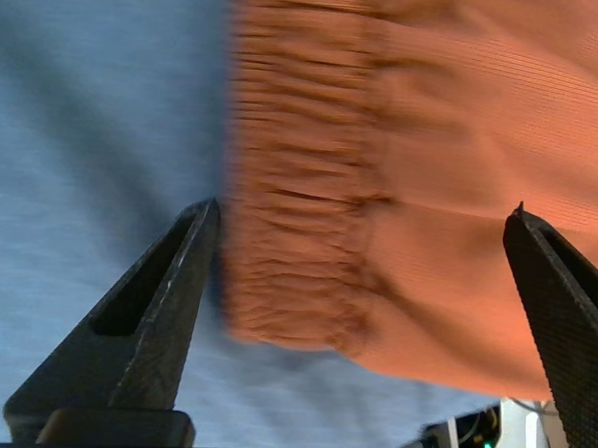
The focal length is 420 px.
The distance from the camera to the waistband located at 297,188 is 0.133 meters.
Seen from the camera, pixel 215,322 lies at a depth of 0.154 meters.
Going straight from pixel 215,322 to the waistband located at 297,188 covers 0.059 meters.
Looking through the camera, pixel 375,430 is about 0.200 meters away.
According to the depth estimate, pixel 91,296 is 0.136 meters from the camera.
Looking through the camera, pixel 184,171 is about 0.133 meters away.
